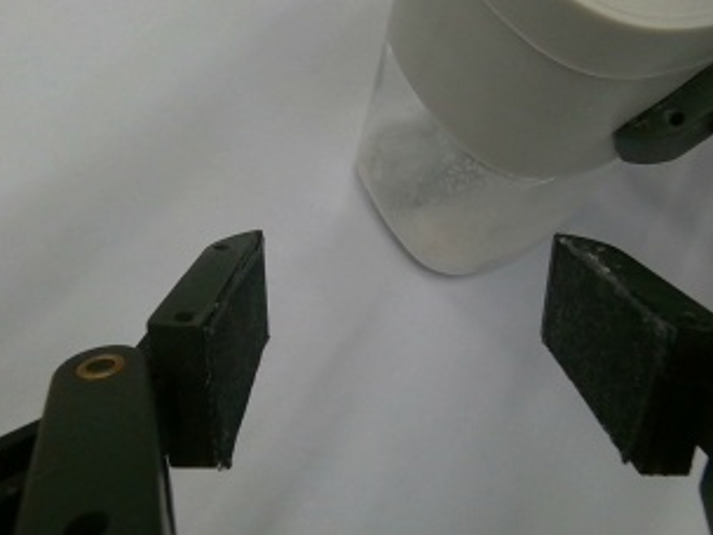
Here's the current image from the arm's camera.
lens-to-point <376, 214> distance: 197 mm
true distance point <329, 76> to point <376, 214>: 72 mm
distance from camera to point <306, 317>: 176 mm
depth reading for point <329, 76>: 223 mm
more remote of point <622, 71> and point <221, 503>: point <221, 503>
point <517, 226> depth estimate: 183 mm
depth to point <599, 289>: 86 mm
